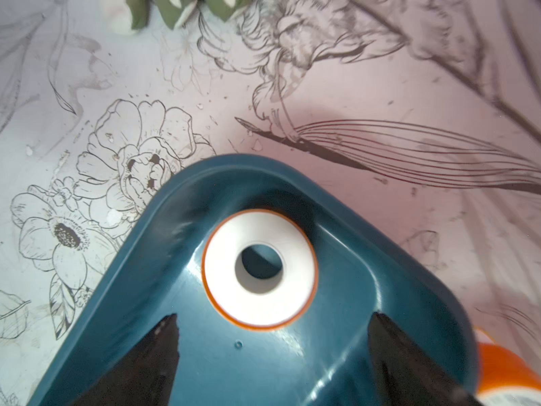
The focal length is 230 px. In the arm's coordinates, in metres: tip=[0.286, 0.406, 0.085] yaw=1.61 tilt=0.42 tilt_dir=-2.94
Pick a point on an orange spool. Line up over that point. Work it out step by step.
Orange spool: at (512, 385)
Where the gripper would land: (280, 283)
Gap right in the picture: about 0.117 m
Gap up in the picture: about -0.036 m
Picture right, in the arm's axes = (cos(yaw), sin(yaw)) = (cos(1.61), sin(1.61)) = (-0.039, 0.999)
Picture up, in the arm's axes = (-sin(yaw), cos(yaw)) = (-0.999, -0.039)
Move = gap right * picture right + gap up * picture up = 0.117 * (-0.039, 0.999) + (-0.036) * (-0.999, -0.039) = (0.031, 0.118) m
Target = tip + move = (0.286, 0.406) + (0.031, 0.118) = (0.317, 0.524) m
Distance to move = sqrt(0.031^2 + 0.118^2) = 0.122 m
Lined up to begin with (within 0.02 m)? 0.122 >= 0.02, so no
